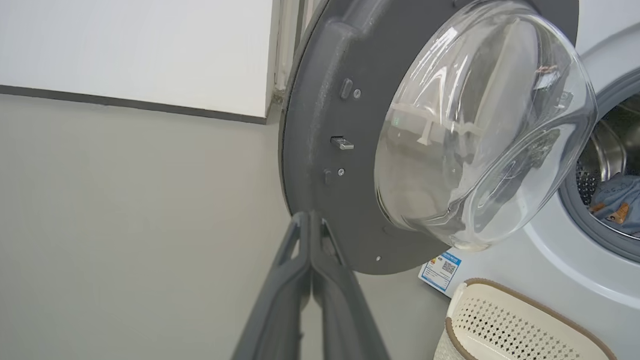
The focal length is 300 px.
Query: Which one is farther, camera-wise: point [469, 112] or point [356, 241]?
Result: Point [356, 241].
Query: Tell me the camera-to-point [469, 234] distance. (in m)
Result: Estimated at 0.29 m.
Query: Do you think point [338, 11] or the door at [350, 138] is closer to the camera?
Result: Point [338, 11] is closer to the camera.
